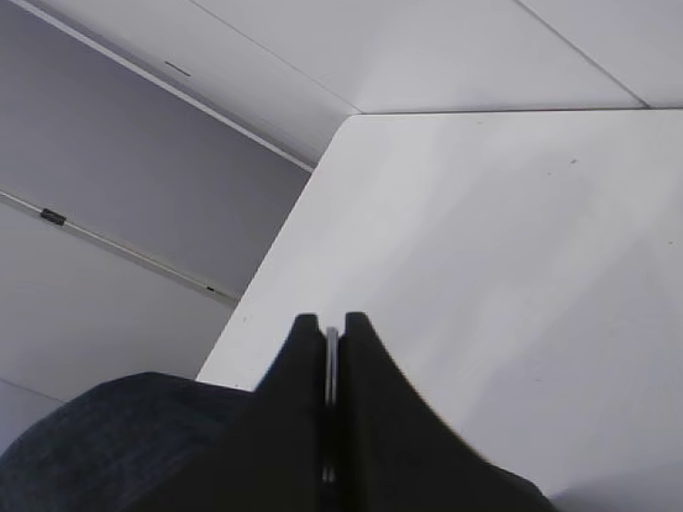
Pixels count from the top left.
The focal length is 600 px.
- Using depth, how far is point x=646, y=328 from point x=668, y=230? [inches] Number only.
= 1.8
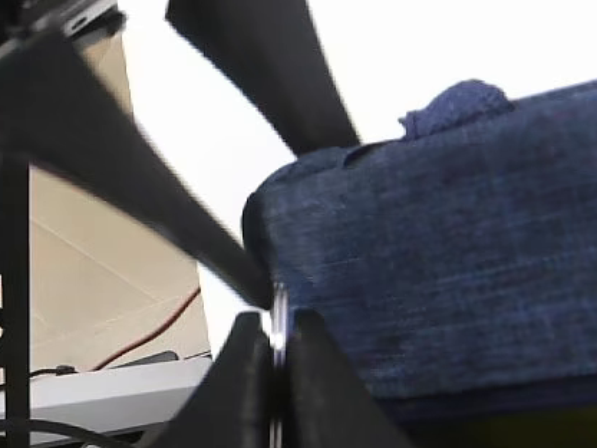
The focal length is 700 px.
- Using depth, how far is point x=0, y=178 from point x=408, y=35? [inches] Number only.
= 10.8
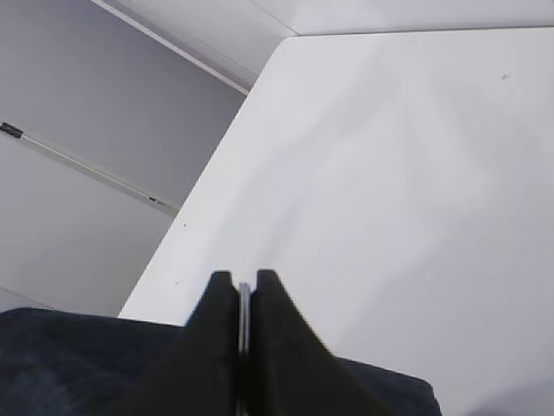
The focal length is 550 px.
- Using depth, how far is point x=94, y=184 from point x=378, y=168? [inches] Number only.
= 36.5
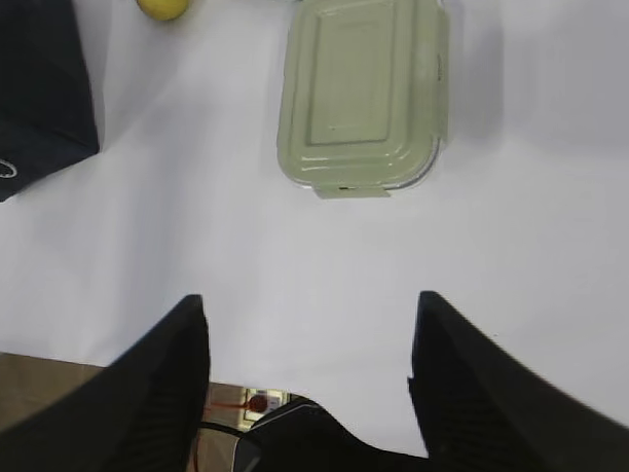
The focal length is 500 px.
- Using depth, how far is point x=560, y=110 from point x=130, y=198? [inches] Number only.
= 13.6
